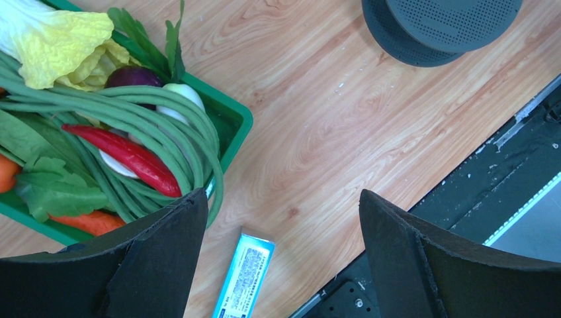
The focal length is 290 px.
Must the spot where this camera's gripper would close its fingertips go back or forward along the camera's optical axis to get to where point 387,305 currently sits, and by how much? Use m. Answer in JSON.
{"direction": "back", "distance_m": 0.042}

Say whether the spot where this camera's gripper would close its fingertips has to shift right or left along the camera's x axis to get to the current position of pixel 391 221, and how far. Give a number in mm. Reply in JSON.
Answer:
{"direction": "right", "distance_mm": 40}

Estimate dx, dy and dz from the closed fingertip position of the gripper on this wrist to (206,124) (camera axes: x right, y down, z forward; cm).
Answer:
(-8.9, -5.9, 17.7)

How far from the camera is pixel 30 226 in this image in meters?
0.323

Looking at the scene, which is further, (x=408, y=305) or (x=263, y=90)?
(x=263, y=90)

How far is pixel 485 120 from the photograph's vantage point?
445mm

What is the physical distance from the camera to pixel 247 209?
41.2 cm

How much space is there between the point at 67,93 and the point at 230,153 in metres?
0.182

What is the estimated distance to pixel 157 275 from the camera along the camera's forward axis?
91 millimetres

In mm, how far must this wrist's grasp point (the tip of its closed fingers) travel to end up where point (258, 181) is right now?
265

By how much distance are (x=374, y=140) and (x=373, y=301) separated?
0.240 metres

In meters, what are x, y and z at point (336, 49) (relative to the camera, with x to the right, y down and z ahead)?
(0.074, -0.165, 0.418)

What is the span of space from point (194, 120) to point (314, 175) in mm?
188

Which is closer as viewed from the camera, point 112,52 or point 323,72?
point 112,52

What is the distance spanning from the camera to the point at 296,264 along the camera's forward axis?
421 millimetres

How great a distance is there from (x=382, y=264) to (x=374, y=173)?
329mm

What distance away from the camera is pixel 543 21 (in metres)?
0.450

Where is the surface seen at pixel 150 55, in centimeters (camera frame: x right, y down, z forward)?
(-15.6, -12.2, 32.7)

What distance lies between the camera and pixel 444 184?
43.9 centimetres

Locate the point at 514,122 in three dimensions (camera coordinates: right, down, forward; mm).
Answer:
(363, -62, 448)

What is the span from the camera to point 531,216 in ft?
1.483

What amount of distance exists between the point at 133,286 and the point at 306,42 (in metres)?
0.401

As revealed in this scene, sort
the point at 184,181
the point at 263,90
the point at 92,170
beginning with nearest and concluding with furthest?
1. the point at 184,181
2. the point at 92,170
3. the point at 263,90

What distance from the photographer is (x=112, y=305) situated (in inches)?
2.66

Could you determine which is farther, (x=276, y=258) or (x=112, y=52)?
(x=276, y=258)

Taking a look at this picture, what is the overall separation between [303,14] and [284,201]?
0.273m

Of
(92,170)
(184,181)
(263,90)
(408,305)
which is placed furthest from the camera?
(263,90)
